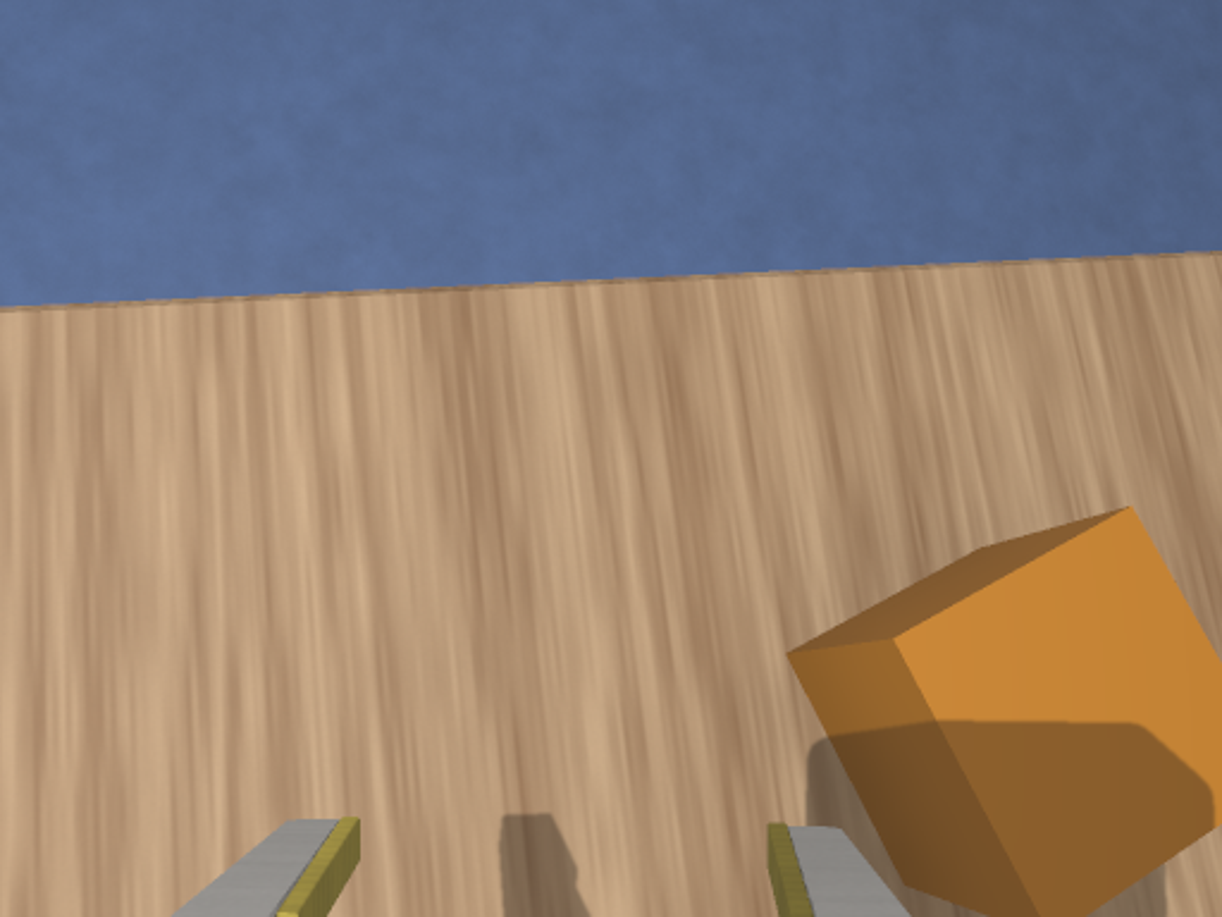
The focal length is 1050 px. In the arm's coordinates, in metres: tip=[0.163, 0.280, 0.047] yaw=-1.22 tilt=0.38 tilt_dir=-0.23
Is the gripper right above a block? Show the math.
Block: at (1029, 719)
Where the gripper would land: (508, 791)
Gap right in the image ≈ 0.075 m
Gap up in the image ≈ 0.014 m
Image right, in the arm's axes = (cos(yaw), sin(yaw)) = (cos(-1.22), sin(-1.22)) = (0.344, -0.939)
Image up, in the arm's axes = (-sin(yaw), cos(yaw)) = (0.939, 0.344)
Move = gap right × image right + gap up × image up = 0.075 × (0.344, -0.939) + 0.014 × (0.939, 0.344) = (0.039, -0.066) m
Target = tip + move = (0.163, 0.280) + (0.039, -0.066) = (0.202, 0.214) m
Length of the move = √(0.039² + (-0.066)²) = 0.077 m
Lined up (within 0.02 m)? 0.077 ≥ 0.02, so no
